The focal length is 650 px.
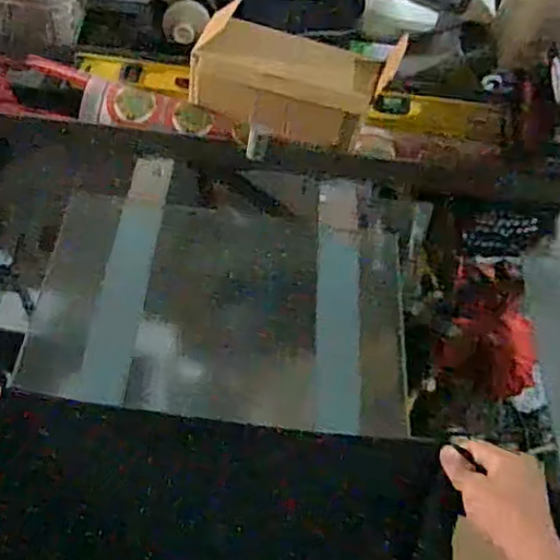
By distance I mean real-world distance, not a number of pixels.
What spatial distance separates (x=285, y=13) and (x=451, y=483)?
24.74 inches

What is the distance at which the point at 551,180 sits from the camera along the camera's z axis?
0.85m

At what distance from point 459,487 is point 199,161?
1.564 feet

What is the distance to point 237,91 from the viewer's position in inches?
32.33

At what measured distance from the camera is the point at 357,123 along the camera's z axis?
82.1 centimetres

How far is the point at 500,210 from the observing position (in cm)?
85.9

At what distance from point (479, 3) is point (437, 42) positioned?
9.9 cm

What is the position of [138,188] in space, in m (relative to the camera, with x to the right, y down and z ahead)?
(-0.191, -0.123, 0.840)

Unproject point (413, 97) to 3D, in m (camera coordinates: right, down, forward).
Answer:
(0.178, -0.258, 0.929)

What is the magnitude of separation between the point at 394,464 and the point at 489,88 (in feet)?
1.79

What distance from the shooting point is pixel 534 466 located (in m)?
0.64

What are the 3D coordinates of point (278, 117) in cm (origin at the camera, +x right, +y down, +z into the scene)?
(-0.5, -21.1, 83.0)

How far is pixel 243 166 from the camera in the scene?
85.0cm

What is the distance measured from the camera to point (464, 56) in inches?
36.83

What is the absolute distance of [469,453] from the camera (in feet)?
2.14

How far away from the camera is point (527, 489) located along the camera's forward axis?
0.61m
